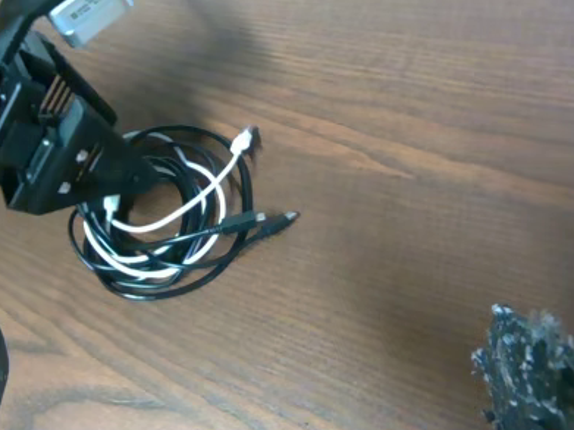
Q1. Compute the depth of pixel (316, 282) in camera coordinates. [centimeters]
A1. Estimated at 28.3 centimeters.

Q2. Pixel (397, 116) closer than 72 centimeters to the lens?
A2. Yes.

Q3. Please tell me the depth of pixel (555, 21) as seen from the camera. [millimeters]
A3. That's 353 millimeters.

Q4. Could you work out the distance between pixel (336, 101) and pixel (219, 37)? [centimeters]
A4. I'd say 13.1 centimeters.

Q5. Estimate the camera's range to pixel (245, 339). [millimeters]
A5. The camera is 272 millimeters from pixel (245, 339).

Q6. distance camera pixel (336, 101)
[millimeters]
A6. Approximately 348 millimeters.

